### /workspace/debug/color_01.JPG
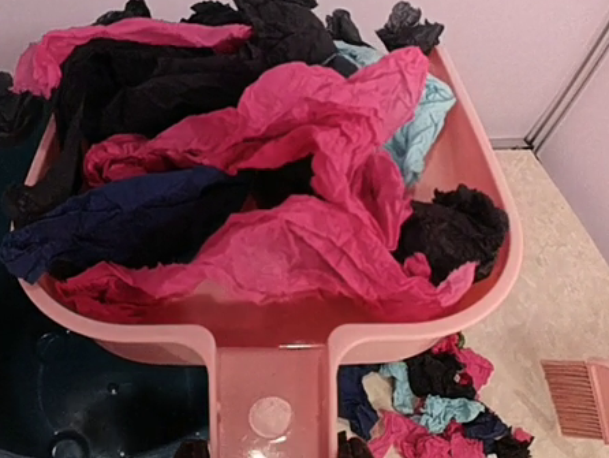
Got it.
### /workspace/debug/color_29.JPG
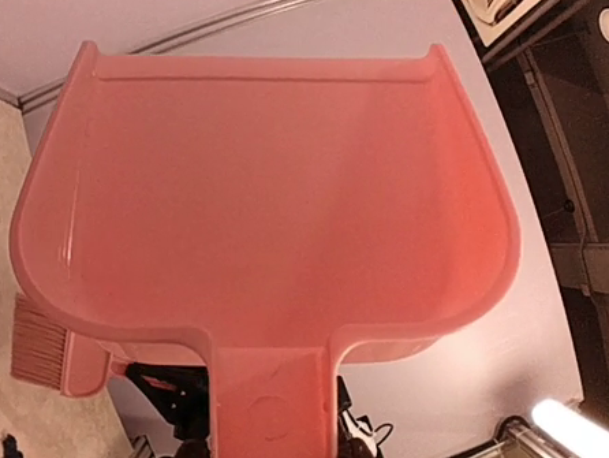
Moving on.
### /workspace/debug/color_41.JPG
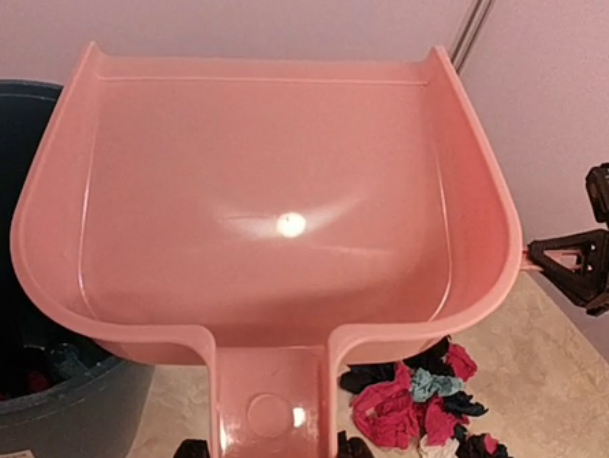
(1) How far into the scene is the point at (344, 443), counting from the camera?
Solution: around 8.6 cm
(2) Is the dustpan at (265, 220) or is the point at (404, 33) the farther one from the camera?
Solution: the point at (404, 33)
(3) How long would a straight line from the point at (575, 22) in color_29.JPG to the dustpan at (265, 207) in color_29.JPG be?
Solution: around 339.8 cm
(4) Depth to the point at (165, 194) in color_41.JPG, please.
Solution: around 15.1 cm
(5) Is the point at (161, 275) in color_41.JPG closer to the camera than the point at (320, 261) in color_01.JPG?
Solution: no
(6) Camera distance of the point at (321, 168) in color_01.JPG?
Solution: around 10.7 cm
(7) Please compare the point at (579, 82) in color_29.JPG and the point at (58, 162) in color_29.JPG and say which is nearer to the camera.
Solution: the point at (58, 162) in color_29.JPG
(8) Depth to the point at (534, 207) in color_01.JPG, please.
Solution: around 77.6 cm
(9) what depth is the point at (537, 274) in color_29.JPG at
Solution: around 96.4 cm
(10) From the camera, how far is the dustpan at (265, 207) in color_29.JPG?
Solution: around 15.2 cm
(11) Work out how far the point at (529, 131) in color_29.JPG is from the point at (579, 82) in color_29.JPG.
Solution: around 54.4 cm
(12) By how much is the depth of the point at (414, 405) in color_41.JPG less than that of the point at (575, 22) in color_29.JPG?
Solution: 216.3 cm
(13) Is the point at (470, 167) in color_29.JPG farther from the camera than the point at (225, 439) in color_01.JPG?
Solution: yes
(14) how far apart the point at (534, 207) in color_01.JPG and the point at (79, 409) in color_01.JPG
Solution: around 74.6 cm
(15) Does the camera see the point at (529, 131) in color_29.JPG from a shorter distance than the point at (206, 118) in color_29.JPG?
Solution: no
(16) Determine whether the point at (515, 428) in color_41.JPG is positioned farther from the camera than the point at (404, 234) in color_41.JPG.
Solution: yes
